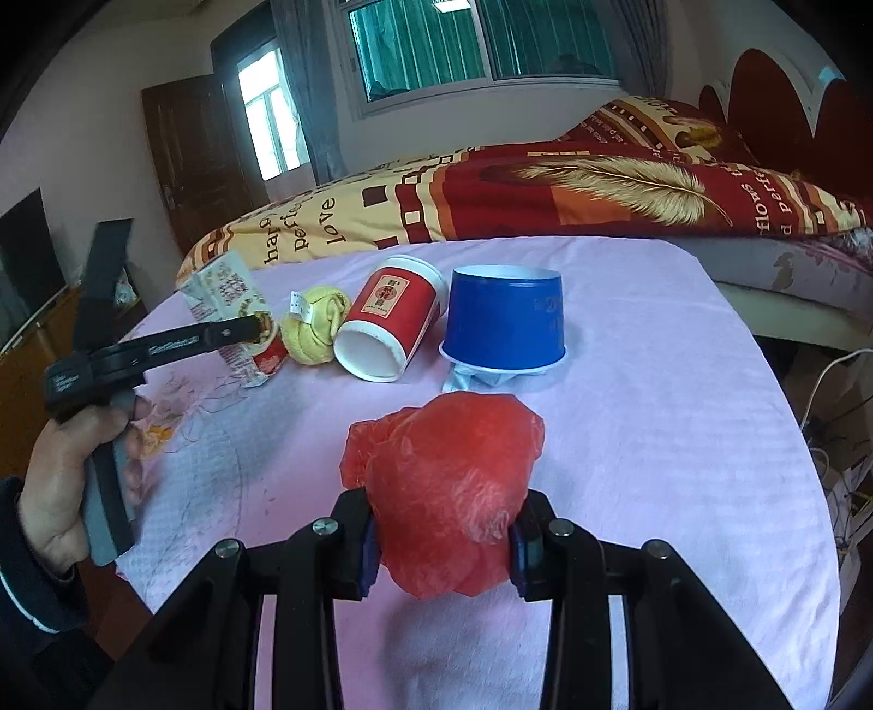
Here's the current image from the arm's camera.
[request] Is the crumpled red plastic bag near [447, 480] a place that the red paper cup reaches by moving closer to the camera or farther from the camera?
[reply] closer
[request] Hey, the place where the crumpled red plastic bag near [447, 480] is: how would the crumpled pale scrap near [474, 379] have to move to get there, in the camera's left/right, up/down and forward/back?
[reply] 0.8 inches left / 1.0 inches down / 4.9 inches back
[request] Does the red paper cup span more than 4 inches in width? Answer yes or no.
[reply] no
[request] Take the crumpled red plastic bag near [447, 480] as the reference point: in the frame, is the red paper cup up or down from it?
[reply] up
